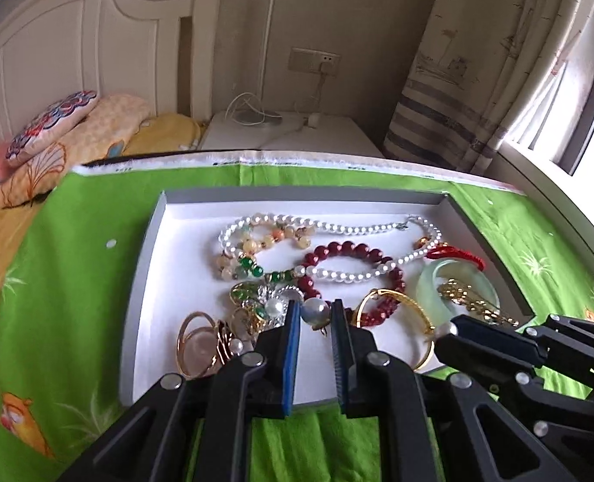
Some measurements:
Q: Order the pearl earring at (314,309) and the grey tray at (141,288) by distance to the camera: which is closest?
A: pearl earring
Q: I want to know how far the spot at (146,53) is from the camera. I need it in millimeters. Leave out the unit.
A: 616
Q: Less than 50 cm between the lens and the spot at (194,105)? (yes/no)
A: no
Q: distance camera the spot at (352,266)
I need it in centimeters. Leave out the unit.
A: 20.4
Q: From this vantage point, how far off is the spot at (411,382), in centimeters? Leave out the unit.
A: 6.4
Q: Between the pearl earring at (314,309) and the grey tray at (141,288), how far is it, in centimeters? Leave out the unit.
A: 10.7
